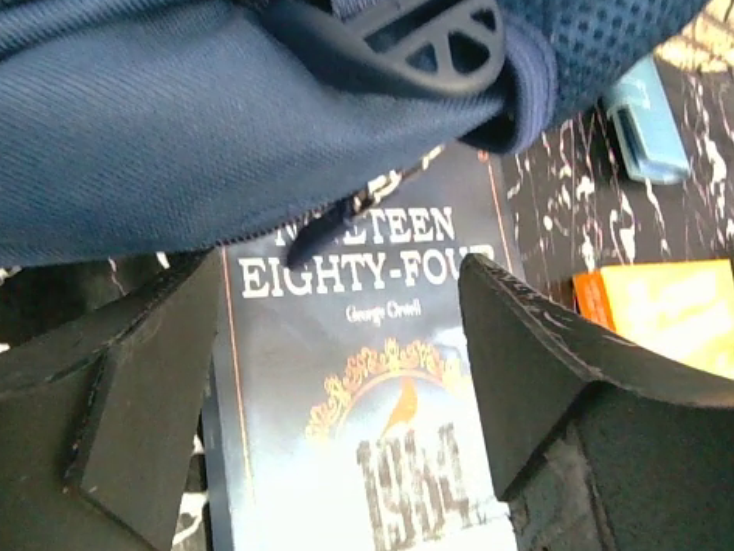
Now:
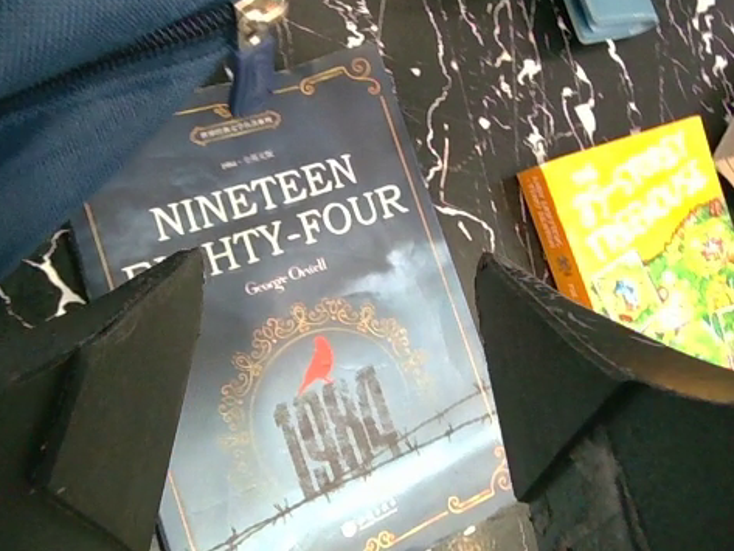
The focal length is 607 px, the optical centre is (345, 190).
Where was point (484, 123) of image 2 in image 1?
[548, 223]
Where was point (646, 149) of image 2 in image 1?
[686, 278]
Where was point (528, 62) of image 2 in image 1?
[585, 179]
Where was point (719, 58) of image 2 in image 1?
[730, 223]
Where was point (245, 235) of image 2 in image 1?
[353, 261]
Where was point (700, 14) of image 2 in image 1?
[715, 182]
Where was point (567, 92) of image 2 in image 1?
[614, 215]
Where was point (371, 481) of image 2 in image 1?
[440, 546]
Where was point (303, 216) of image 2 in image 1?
[405, 257]
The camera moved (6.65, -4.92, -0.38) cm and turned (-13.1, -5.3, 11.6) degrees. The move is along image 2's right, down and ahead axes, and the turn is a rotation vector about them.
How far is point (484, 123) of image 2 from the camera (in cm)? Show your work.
In image 1: (548, 223)
Lens distortion: small
Without the rotation = (548, 223) rotated by (13.1, 5.3, -11.6) degrees = (606, 32)
Shift in x = 606 - 484 = 122 px
Pixels from centre = 606 - 345 = 261 px
Depth = (focal length · move right - pixels from centre · move ahead) / shift = (607 · 6.65 - 261 · (-0.38)) / 122 = (4036.55 - (-99.18)) / 122 = 4135.73 / 122 = 33.9 cm
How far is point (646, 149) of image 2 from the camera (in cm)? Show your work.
In image 1: (686, 278)
Lens distortion: small
Without the rotation = (686, 278) rotated by (13.1, 5.3, -11.6) degrees = (764, 59)
Shift in x = 764 - 646 = 118 px
Pixels from centre = 764 - 345 = 419 px
Depth = (focal length · move right - pixels from centre · move ahead) / shift = (607 · 6.65 - 419 · (-0.38)) / 118 = (4036.55 - (-159.22)) / 118 = 4195.77 / 118 = 35.6 cm
